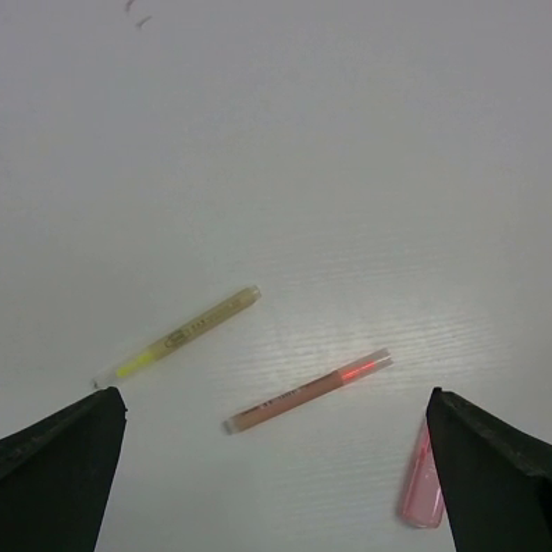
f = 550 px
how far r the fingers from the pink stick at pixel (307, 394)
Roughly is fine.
21 centimetres
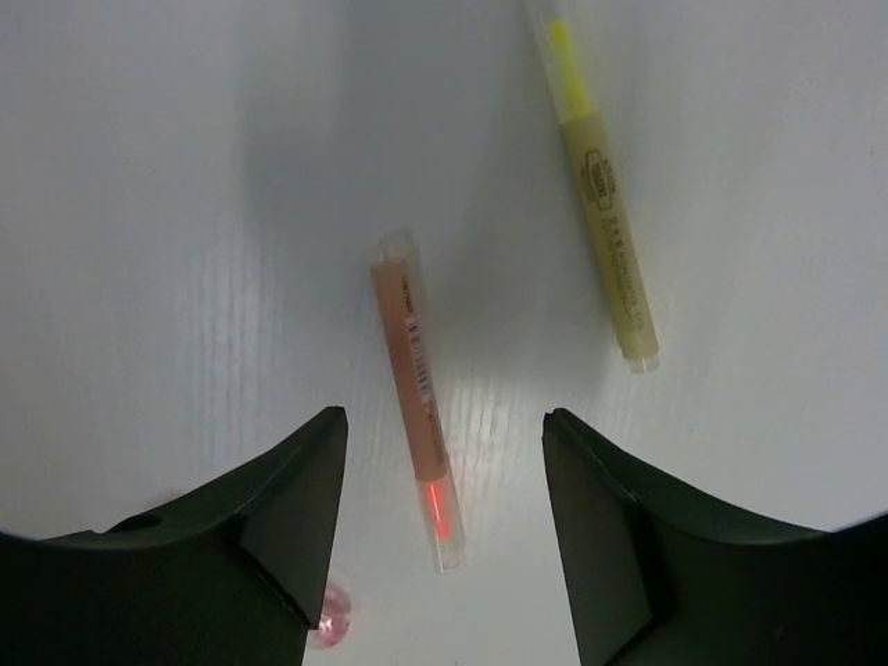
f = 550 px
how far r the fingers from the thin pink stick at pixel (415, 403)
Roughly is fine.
3 centimetres
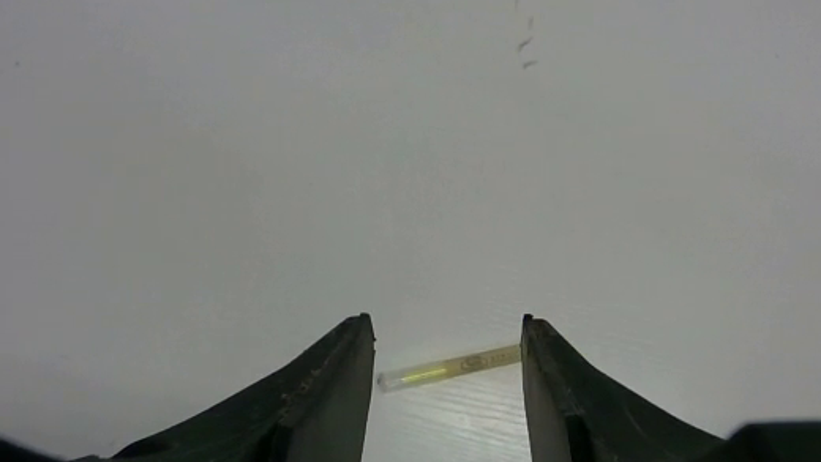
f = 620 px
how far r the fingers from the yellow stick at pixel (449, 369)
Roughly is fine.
24 centimetres
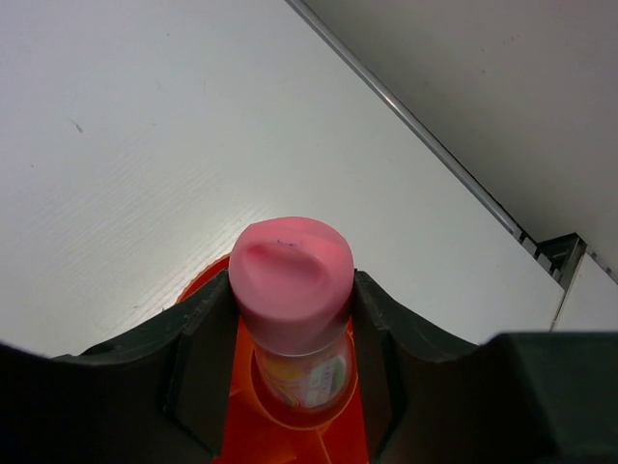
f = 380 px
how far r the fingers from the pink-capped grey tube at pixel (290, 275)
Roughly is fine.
2 centimetres
